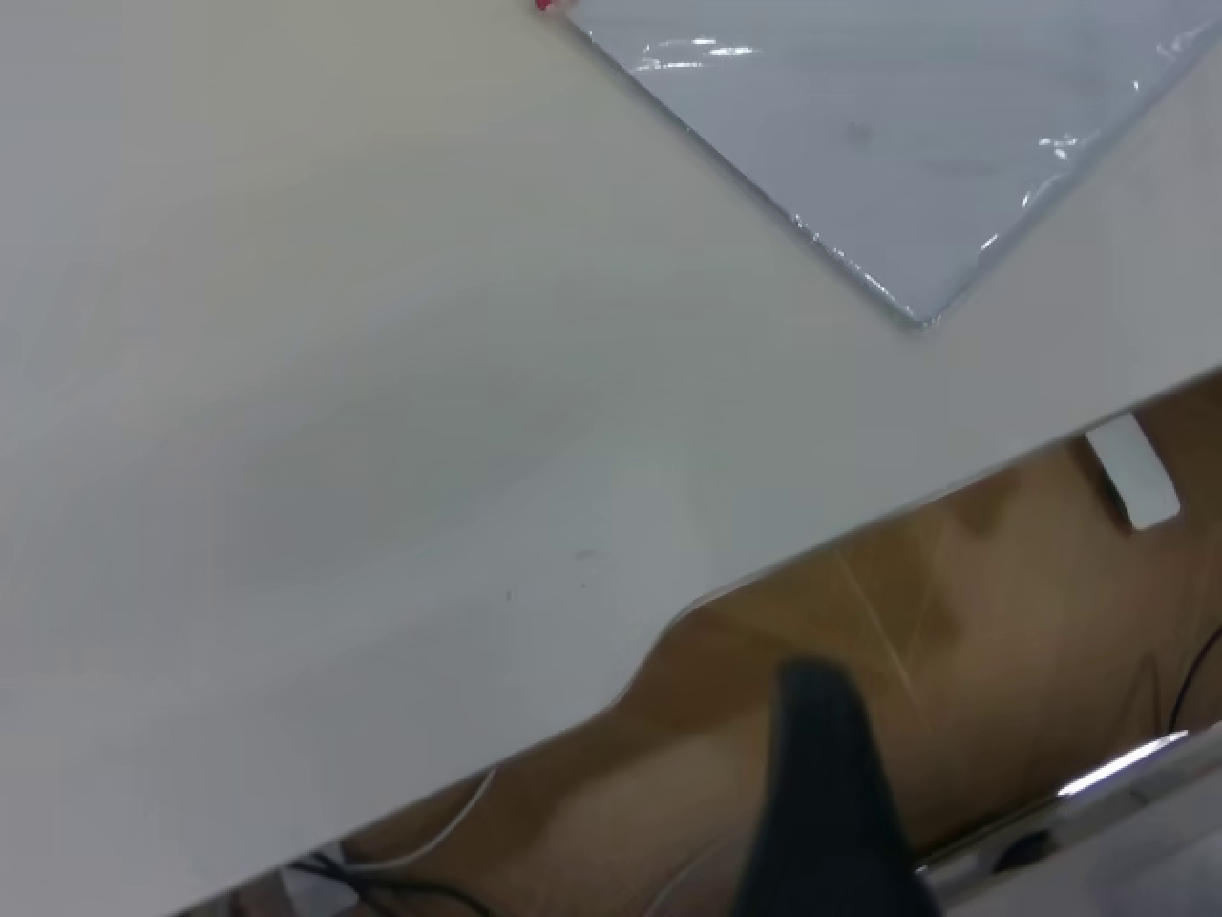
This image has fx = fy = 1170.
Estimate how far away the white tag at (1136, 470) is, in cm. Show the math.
Real span ≈ 6.1 cm
Opposite edges: (1114, 482), (1158, 459)
Span in pixels = sqrt((1158 - 1114)^2 + (482 - 459)^2) = 50 px
Distance = focal length * real span / span in pixels = 1170 * 6.1 / 50 = 142.7 cm
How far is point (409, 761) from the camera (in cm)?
44.7
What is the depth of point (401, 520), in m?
0.475
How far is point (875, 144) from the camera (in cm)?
53.4
